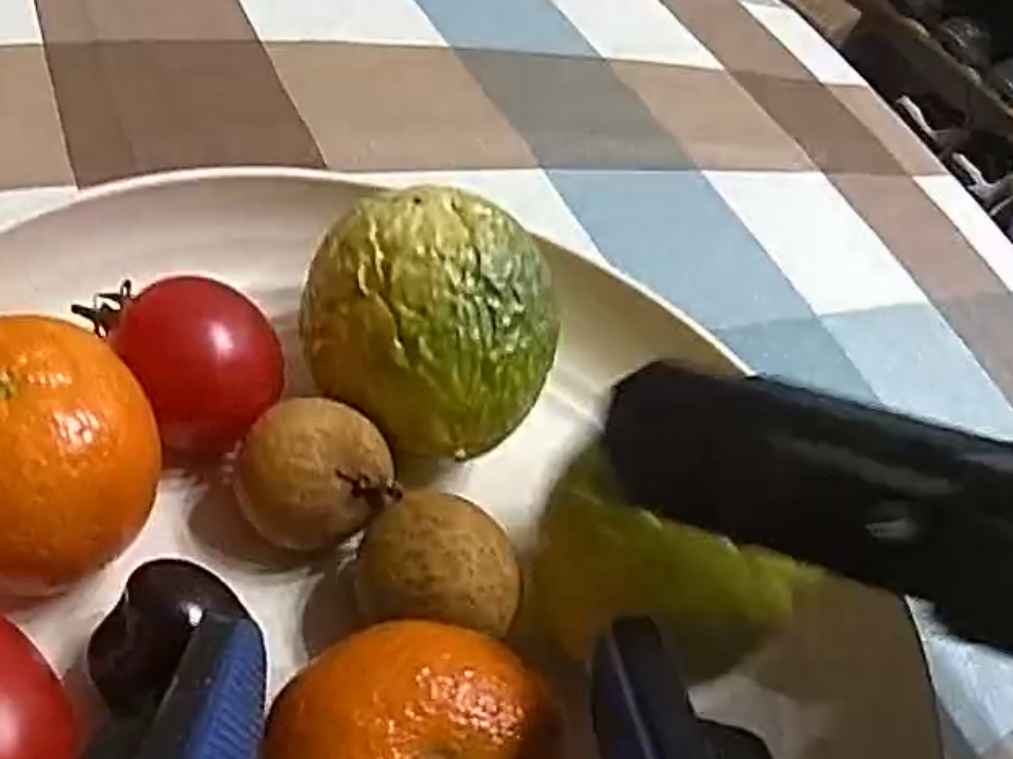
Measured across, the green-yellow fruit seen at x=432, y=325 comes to 4.6 centimetres.
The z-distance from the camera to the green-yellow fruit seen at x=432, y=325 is 16.2 centimetres.
